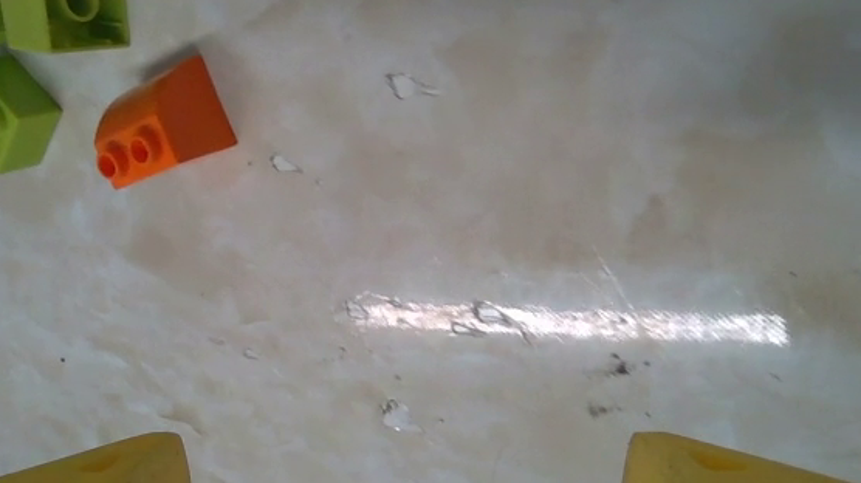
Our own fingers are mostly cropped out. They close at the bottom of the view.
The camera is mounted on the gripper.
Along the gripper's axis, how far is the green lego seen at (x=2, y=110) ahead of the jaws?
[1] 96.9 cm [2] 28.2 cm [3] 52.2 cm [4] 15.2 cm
4

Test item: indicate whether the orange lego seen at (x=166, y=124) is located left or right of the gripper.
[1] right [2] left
2

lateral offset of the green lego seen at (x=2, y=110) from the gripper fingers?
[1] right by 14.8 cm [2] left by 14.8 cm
2

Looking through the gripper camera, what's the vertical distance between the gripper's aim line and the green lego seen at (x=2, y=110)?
Up by 1.6 cm

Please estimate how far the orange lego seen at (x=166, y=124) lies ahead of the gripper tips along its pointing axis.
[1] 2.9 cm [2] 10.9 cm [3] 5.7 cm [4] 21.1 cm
2

